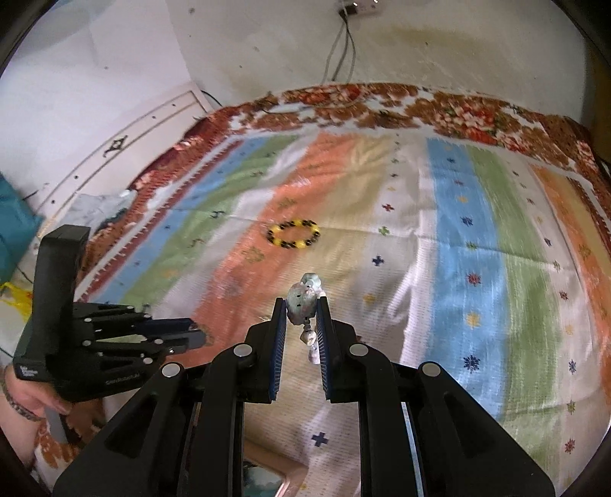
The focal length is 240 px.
1. is the spot at (251, 412) behind the spot at (139, 324) depth-wise
Write 1 for yes and 0 for no.
1
2. Measure how far the spot at (374, 433) and the spot at (171, 379) are from each other. Reply in plain English.
The estimated distance from the spot at (171, 379) to the spot at (374, 433) is 0.059 m.
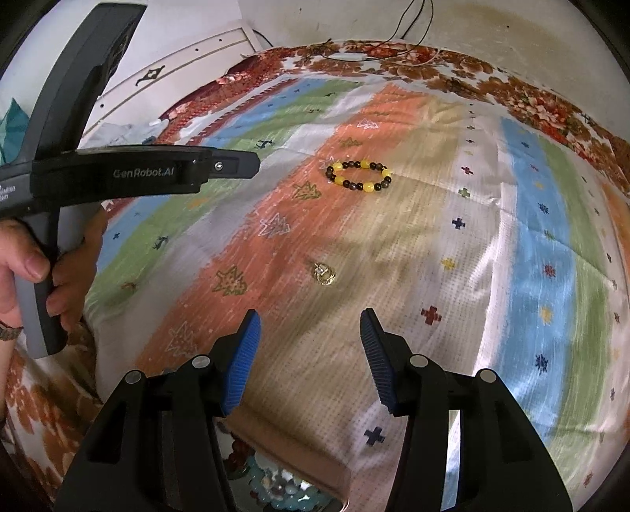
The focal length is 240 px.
3. is the spot at (182, 346) behind the spot at (367, 161) depth-wise
Write 1 for yes and 0 for no.
0
4. Measure how far the spot at (486, 304) and the spot at (367, 161) are from each other. Reply in plain English.
The estimated distance from the spot at (367, 161) to the spot at (486, 304) is 0.246 m.
